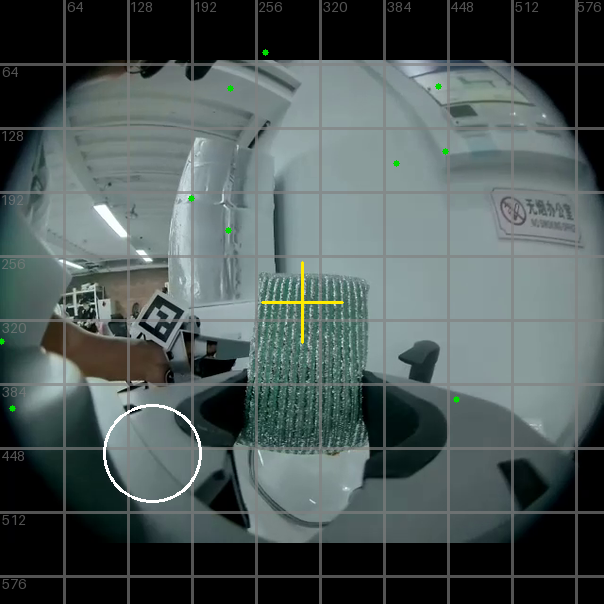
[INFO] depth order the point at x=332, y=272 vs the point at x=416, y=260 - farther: point at x=332, y=272
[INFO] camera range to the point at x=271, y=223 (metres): 0.508
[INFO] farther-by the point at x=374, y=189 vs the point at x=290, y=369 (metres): 0.227
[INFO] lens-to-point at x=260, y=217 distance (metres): 0.479
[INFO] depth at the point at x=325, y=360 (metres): 0.079
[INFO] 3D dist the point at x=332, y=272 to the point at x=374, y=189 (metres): 0.269
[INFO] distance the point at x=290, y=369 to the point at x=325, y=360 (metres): 0.021
